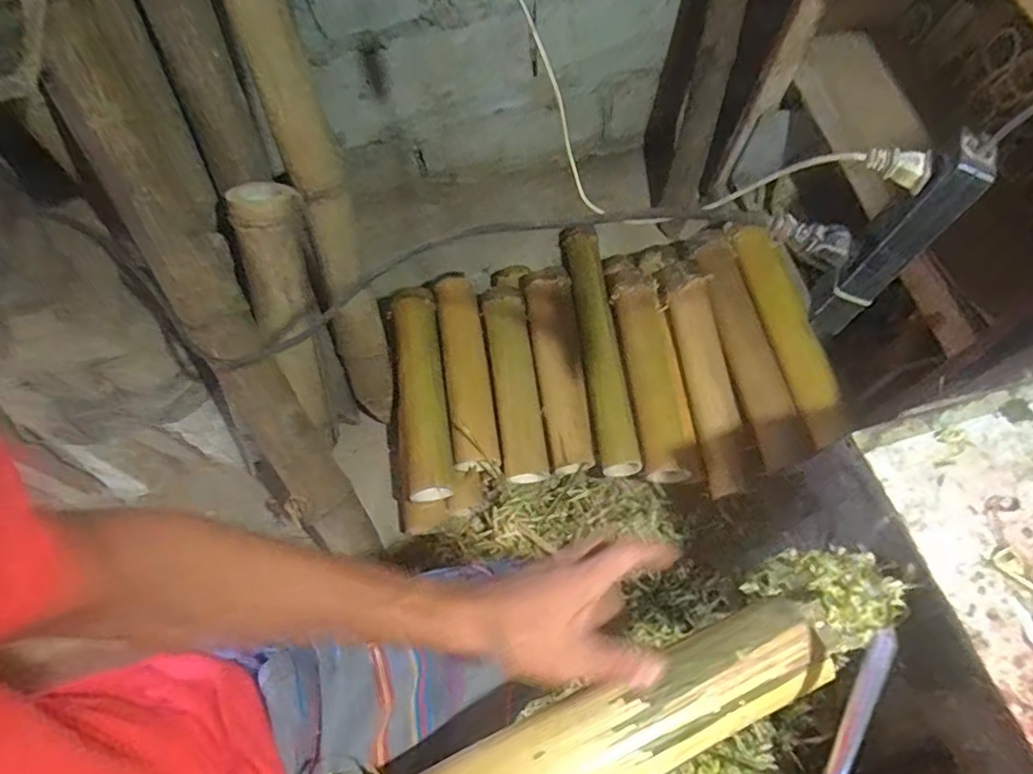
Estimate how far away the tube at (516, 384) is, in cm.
100.5
